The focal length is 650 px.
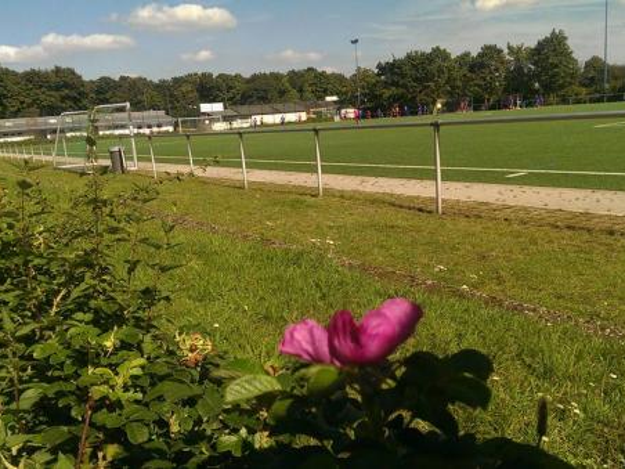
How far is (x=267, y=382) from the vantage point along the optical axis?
33.0 inches

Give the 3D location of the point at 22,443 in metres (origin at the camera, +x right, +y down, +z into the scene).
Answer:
(-0.61, 0.44, 1.37)

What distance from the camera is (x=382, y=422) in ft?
2.76

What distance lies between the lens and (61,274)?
2.72m

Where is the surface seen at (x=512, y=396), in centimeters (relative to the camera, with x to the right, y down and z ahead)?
(96, 78, 311)

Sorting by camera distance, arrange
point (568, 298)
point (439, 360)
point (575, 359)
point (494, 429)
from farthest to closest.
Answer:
point (568, 298) > point (575, 359) > point (494, 429) > point (439, 360)

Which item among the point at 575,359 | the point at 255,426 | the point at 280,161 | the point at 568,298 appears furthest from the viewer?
the point at 280,161

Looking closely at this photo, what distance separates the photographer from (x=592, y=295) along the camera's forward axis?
15.6 feet

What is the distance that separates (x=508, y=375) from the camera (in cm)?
333

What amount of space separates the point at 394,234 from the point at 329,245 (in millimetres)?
899

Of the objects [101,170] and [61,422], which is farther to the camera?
[101,170]

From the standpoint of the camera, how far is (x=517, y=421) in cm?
287

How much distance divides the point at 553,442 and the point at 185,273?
12.3ft

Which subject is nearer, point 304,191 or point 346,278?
point 346,278

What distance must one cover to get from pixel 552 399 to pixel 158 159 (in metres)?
26.2

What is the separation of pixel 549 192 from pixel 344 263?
211 inches

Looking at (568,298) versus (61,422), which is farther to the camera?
(568,298)

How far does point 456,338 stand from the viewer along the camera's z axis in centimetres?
387

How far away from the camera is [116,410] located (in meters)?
1.66

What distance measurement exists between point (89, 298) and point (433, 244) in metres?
4.79

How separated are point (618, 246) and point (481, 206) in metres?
3.05

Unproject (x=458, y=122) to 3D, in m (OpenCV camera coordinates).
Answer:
(1.94, -1.49, 8.59)

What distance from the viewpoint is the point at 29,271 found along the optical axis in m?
2.70
